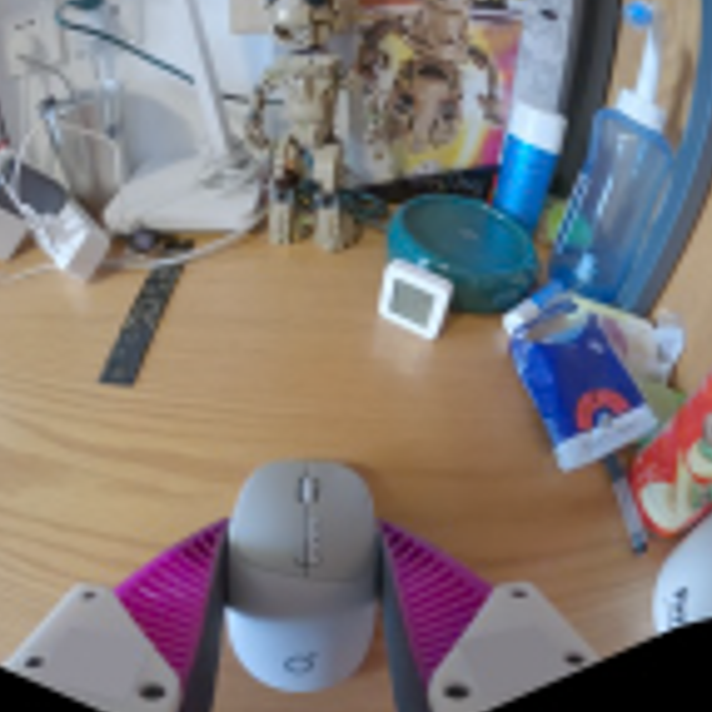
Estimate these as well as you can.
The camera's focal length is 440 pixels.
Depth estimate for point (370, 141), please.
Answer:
33.6 centimeters
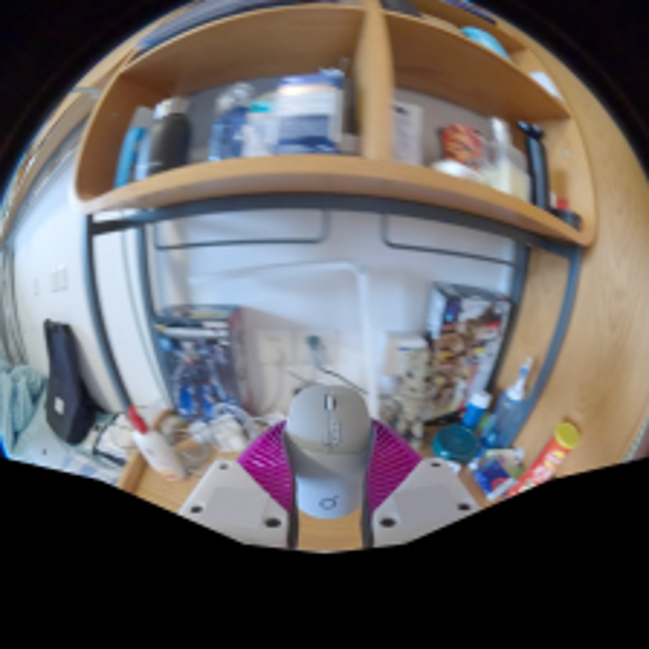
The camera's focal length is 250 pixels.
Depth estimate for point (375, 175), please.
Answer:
19.4 centimeters
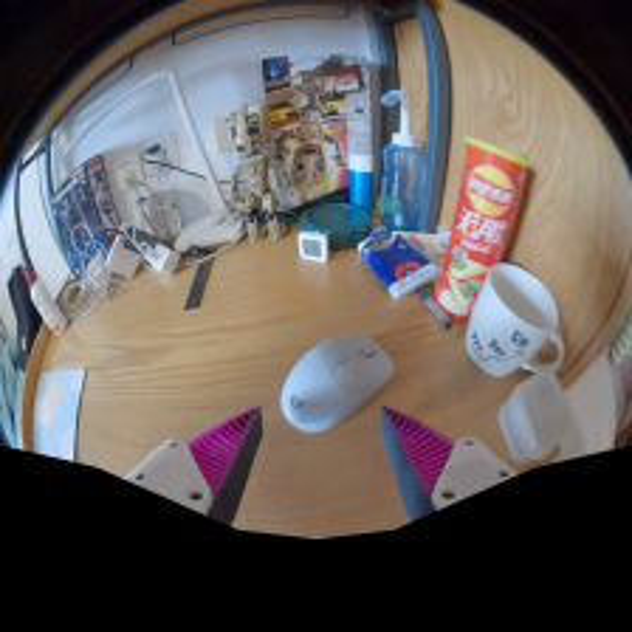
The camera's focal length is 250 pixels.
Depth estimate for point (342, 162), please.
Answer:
40.2 centimeters
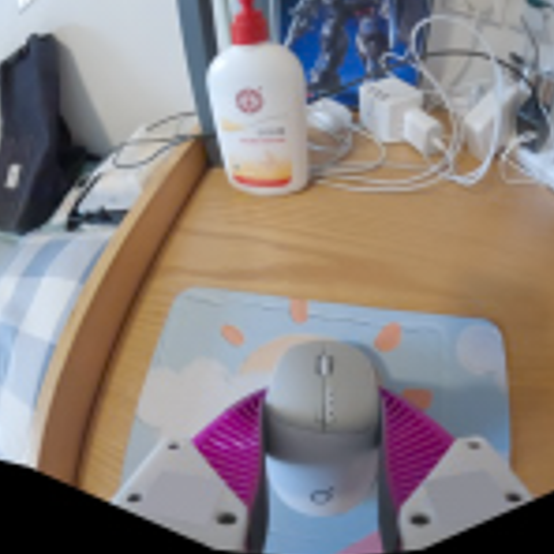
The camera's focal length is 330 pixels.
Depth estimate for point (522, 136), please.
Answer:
27.6 centimeters
